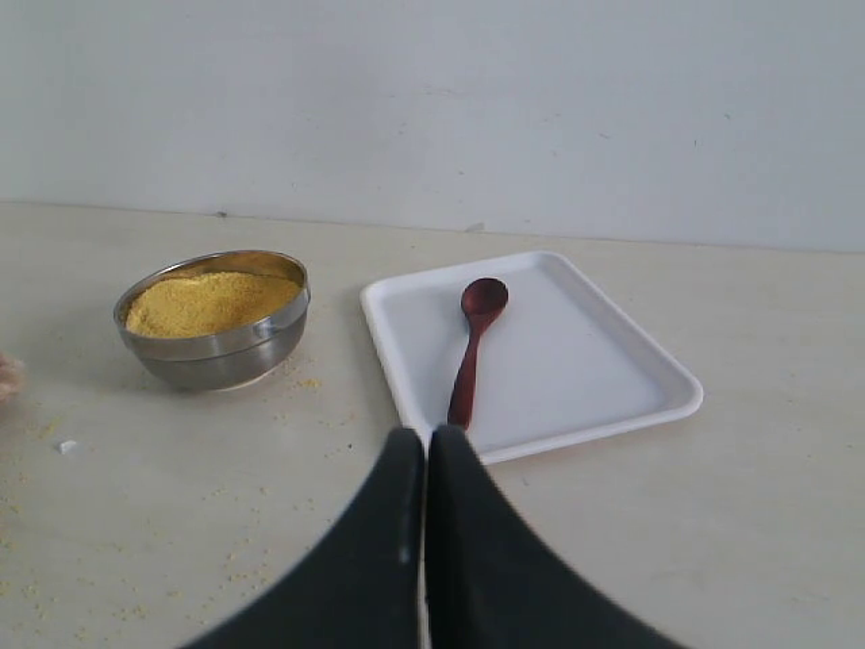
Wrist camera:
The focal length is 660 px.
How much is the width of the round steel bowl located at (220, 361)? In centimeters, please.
~12.7 centimeters
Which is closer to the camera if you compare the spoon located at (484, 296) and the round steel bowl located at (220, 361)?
The round steel bowl
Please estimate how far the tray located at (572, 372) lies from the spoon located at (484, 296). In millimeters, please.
~112 millimeters
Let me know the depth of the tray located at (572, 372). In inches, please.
~19.0 inches
